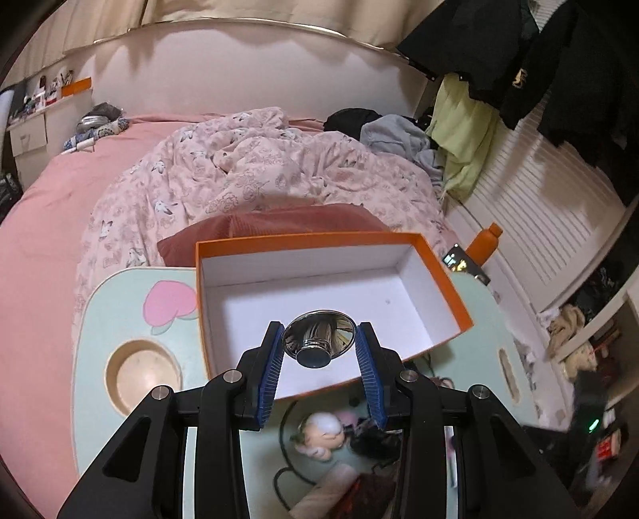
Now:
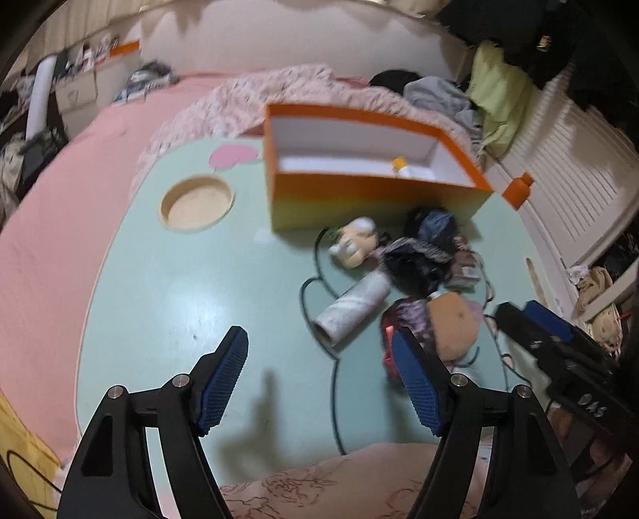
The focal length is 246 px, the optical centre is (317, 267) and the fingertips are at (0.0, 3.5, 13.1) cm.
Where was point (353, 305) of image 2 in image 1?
[325, 502]
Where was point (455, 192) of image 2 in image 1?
[434, 343]
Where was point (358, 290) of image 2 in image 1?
[329, 486]
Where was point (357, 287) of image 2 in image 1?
[327, 481]
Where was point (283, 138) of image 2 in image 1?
[219, 278]
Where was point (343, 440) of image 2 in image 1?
out of view
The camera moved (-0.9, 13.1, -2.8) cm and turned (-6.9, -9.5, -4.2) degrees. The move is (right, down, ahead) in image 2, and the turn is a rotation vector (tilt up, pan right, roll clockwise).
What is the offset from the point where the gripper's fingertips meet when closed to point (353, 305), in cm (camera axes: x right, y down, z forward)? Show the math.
Match in image 1: (325, 502)
Lens distortion: too large to triangulate
Estimated depth ≈ 16.4 cm
Right of the camera = (x - centre x) × depth / focal length = (353 - 317) × 16.4 / 246 = 2.4 cm
Down from the camera = (y - centre y) × depth / focal length = (305 - 267) × 16.4 / 246 = 2.5 cm
From the fingertips = (right, down, depth) - fingertips = (2.4, 2.5, 16.4) - (0.0, 3.5, 13.1) = (2.4, -1.0, 3.3) cm
Between the fingers? no
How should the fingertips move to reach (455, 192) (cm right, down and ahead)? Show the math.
Match in image 1: (434, 343)
Lens distortion: too large to triangulate
Estimated depth ≈ 20.4 cm
Right of the camera ≈ 13.5 cm
Down from the camera ≈ -7.3 cm
From the fingertips = (right, down, depth) - fingertips = (13.5, -7.3, 20.4) - (0.0, 3.5, 13.1) = (13.5, -10.8, 7.3) cm
Between the fingers? no
